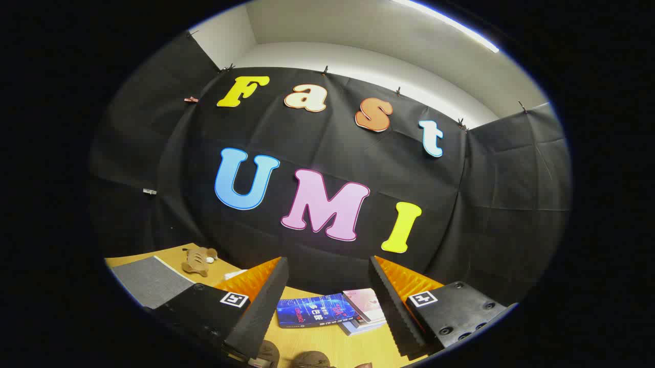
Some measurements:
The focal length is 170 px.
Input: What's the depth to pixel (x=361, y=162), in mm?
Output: about 804 millimeters
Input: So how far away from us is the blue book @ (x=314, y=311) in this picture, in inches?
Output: about 16.9 inches
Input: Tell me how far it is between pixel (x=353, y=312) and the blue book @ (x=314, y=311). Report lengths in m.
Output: about 0.131 meters
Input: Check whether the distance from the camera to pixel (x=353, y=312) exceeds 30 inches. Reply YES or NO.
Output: NO
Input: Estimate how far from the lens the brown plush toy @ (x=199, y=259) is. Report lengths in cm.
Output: about 49.5 centimeters
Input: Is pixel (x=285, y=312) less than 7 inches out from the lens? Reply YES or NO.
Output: NO
